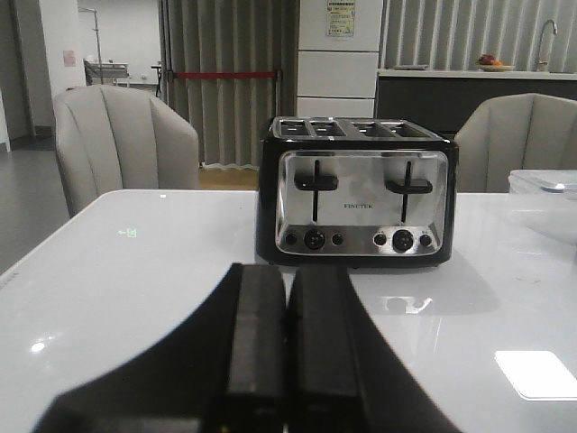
Operator: Who is nearer to the camera, point (206,409) or point (516,180)?
Robot: Point (206,409).
Operator: Depth of point (36,280) from the viewer, in cm?
Robot: 55.5 cm.
Operator: Which is nearer to us in this shot, point (366,322) or point (478,115)?
Robot: Point (366,322).
Operator: Work out how far point (478,115) is from point (516,180). [cm]
Robot: 97.6 cm.
Operator: Checking: how far is point (100,124) from my camera right now, in cm?
Robot: 153.6 cm.
Operator: Along the viewing direction, how far away is point (122,353), in cm?
Robot: 42.2 cm.
Operator: Point (206,409) from point (100,124), distance, in cm?
Robot: 163.1 cm.
Operator: Next, the distance between point (36,280) and point (122,353). [cm]
Robot: 20.9 cm.
